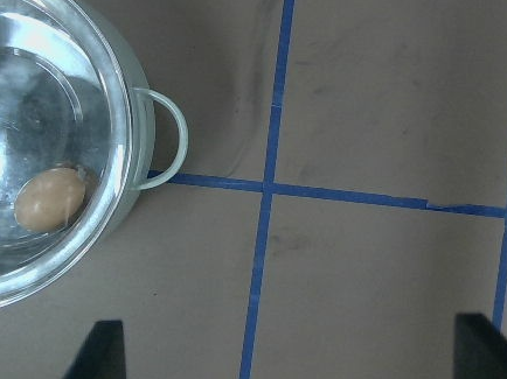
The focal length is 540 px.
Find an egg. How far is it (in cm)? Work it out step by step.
Location: (50, 198)
Opposite edges: (50, 169), (50, 231)
Size in pixels = 231 - 169 = 62 px
Real size ≈ 4.6 cm
Depth = focal length · real size / size in pixels = 540 · 4.6 / 62 = 40.1 cm
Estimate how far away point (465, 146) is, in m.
0.514
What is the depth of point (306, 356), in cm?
50.7
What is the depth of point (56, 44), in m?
0.410
